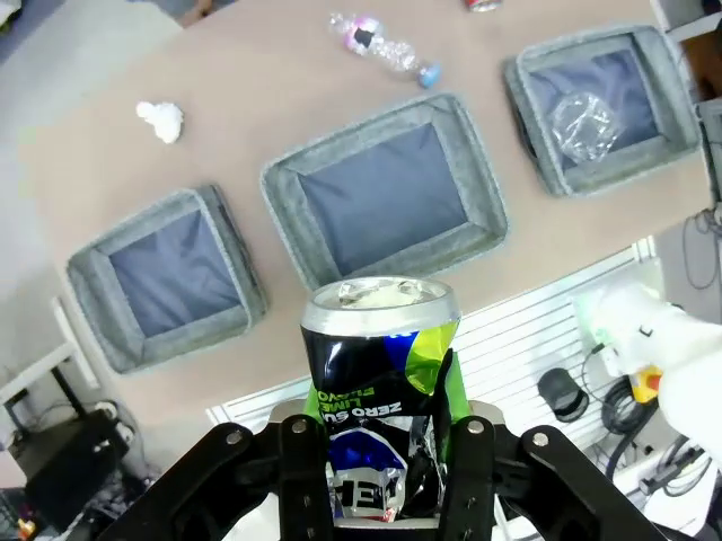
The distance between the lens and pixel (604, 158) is 0.55 m.
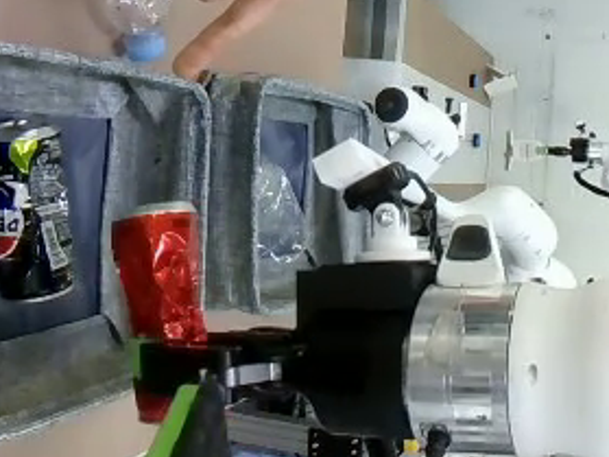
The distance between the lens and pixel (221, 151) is 0.72 m.
